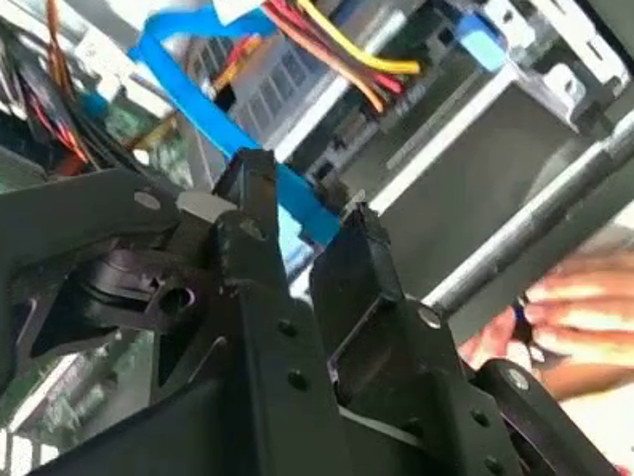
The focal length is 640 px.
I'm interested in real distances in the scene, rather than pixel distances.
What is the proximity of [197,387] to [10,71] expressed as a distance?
7.86 inches

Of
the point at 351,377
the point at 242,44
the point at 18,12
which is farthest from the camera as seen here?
the point at 18,12

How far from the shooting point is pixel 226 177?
14.9cm

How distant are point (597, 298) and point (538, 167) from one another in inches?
10.55

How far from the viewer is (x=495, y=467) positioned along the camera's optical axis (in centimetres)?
8.6

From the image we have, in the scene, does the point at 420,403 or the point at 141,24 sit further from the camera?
the point at 141,24

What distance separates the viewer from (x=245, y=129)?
0.233 meters

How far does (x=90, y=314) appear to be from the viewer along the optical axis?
100mm

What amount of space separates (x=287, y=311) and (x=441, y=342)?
40 millimetres

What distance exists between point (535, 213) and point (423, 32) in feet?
0.249

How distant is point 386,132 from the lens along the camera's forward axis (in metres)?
0.205

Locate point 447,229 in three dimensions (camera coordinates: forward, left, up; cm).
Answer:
(25.7, -5.1, 0.3)

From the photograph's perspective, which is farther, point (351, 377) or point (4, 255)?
point (351, 377)

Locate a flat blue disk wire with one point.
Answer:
(180, 87)

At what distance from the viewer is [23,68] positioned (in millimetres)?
238

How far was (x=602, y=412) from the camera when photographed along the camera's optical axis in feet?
2.328

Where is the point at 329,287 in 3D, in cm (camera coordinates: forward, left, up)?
(14.7, -0.3, -1.1)

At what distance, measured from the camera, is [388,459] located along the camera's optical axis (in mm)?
85
